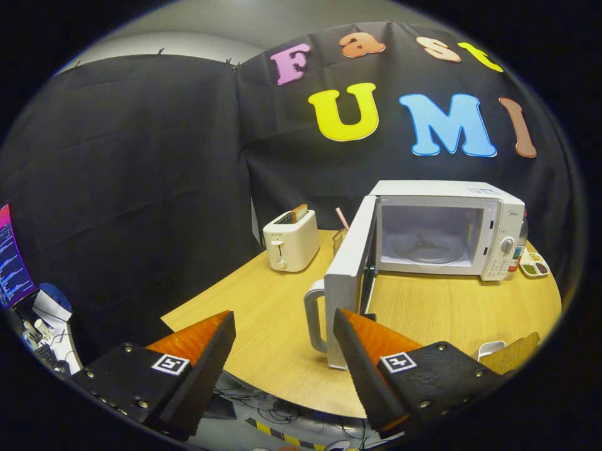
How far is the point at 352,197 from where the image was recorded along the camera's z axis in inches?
34.13

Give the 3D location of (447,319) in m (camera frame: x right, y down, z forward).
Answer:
(0.308, 0.215, 0.297)

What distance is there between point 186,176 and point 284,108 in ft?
1.971

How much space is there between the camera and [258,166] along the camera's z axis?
103.2 centimetres

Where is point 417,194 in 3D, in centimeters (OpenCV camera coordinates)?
(26.3, -8.2, 40.7)

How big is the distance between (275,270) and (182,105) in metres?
0.945

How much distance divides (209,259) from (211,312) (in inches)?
20.40

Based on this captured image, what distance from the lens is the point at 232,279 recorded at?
0.610 m

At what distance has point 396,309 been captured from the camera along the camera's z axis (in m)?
0.375

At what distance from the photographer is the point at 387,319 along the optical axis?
35.6 centimetres

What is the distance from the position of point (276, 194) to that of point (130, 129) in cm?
80.5

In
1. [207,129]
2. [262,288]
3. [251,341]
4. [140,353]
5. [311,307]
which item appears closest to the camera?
[140,353]

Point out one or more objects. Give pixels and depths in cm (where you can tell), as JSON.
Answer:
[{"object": "cluttered desk", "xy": [48, 325]}, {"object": "lit screen", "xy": [7, 257]}, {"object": "small wire holder", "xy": [340, 238]}, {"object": "microwave", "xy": [446, 228]}, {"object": "round wooden table", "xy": [280, 325], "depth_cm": 40.3}, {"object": "small tray", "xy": [534, 265]}]

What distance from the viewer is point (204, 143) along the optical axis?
0.833m

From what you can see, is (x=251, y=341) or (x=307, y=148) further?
(x=307, y=148)

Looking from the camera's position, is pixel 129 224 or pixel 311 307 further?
pixel 129 224

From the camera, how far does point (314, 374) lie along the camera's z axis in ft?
0.889

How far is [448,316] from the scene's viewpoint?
305 millimetres
